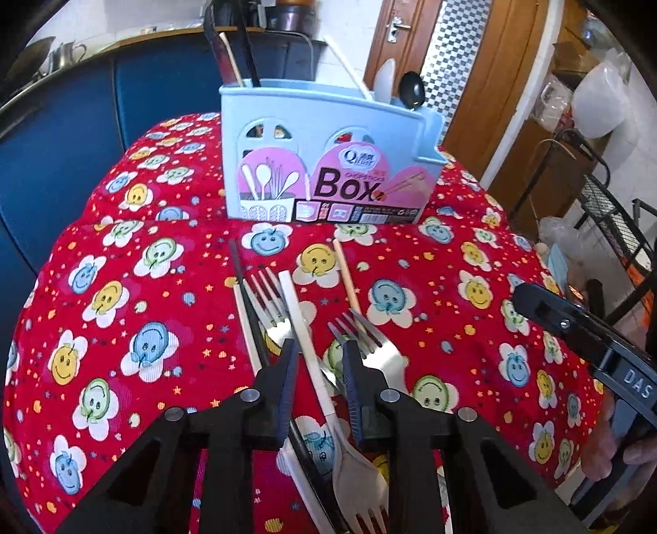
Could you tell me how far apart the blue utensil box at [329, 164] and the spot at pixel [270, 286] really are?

Around 95 millimeters.

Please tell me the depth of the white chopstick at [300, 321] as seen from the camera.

Estimated at 141 millimeters.

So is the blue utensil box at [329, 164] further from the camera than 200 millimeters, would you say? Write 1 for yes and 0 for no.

0

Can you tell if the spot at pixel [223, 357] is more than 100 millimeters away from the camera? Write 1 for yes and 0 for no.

1

